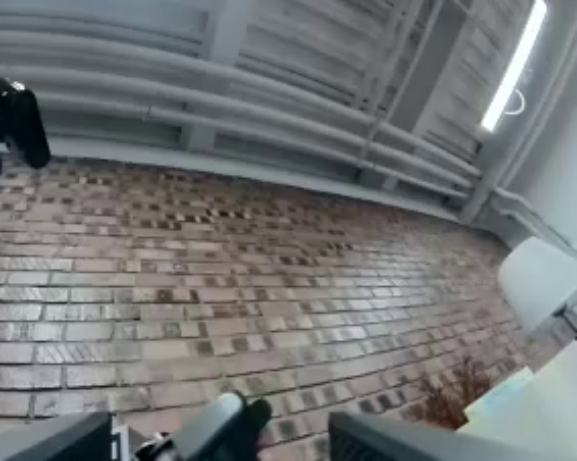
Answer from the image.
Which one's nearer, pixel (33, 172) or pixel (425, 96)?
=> Pixel (33, 172) is nearer.
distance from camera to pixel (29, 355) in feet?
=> It's 1.5 feet away.
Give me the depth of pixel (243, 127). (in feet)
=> It's roughly 5.5 feet from the lens.
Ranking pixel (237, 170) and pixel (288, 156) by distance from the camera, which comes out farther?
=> That's pixel (288, 156).
